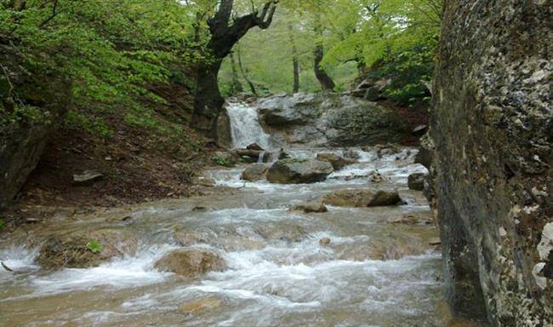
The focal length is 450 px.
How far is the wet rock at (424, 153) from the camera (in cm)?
367.8
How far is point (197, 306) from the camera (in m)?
3.867
